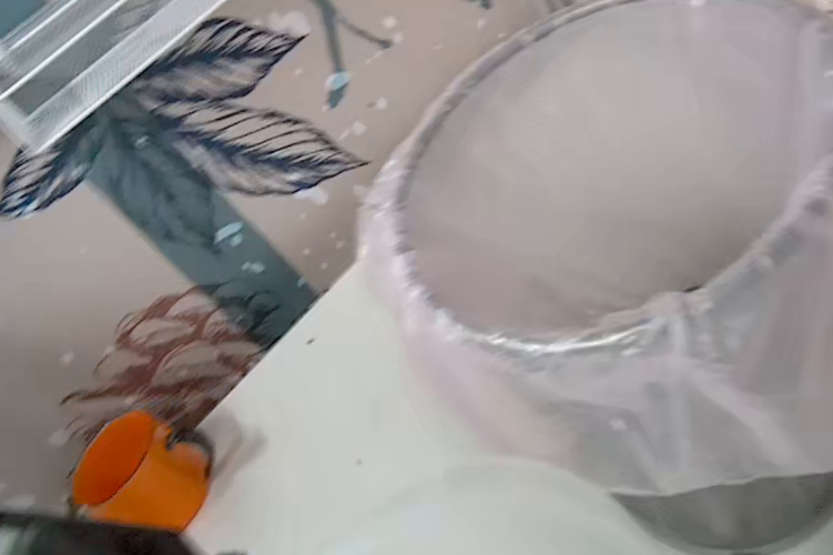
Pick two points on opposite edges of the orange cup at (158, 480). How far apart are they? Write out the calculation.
Real size ≈ 11.5 cm
Opposite edges: (85, 450), (203, 499)
Size in pixels = √((203 − 85)² + (499 − 450)²) = 128 px
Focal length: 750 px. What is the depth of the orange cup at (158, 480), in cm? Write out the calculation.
Depth = focal length × real size ÷ size in pixels = 750 × 11.5 ÷ 128 = 67.4 cm
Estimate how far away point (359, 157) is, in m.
0.88
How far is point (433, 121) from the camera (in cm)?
44.8
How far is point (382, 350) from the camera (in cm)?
73.2
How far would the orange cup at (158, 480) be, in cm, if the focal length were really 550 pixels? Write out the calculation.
Depth = focal length × real size ÷ size in pixels = 550 × 11.5 ÷ 128 = 49.4 cm
